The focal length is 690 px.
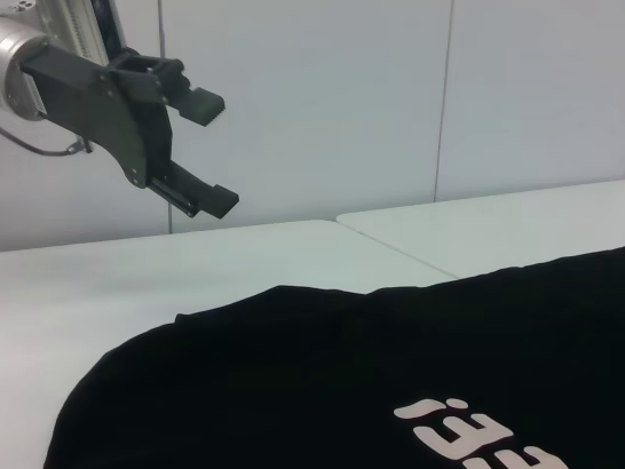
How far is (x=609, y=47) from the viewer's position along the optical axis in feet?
3.51

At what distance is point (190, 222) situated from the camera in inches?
33.46

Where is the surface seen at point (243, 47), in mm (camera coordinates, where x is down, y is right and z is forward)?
(-221, -82, 826)

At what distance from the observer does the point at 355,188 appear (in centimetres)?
94.9

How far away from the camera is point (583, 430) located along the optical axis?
0.42 metres

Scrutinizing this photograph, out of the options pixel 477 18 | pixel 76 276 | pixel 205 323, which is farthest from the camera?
pixel 477 18

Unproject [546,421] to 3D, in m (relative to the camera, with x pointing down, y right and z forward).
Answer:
(0.116, 0.145, 0.431)

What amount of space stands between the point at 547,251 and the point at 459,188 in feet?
0.87

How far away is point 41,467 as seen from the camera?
38.7 centimetres

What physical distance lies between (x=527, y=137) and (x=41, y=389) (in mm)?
814

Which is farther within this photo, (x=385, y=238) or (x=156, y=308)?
(x=385, y=238)

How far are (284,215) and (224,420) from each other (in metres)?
0.51

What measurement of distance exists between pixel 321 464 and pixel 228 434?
60mm

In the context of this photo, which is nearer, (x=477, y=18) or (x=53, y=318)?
(x=53, y=318)

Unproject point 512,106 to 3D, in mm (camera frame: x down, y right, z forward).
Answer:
(-186, 292, 1026)

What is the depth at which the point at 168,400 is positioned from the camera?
0.43 m

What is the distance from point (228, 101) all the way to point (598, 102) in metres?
0.60

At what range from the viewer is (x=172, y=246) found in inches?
30.67

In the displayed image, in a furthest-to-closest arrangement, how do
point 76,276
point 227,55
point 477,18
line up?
point 477,18 > point 227,55 > point 76,276

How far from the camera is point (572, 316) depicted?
59.7 centimetres

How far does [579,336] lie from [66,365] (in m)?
0.39

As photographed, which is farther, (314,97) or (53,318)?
(314,97)

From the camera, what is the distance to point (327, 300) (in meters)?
0.61
